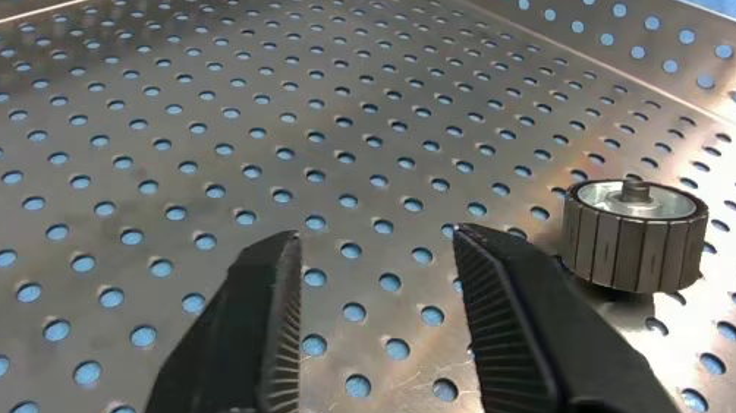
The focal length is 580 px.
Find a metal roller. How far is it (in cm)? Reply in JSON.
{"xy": [634, 232], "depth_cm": 16.9}
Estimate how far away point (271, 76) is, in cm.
26.5
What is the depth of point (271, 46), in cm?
28.7
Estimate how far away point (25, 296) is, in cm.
16.7
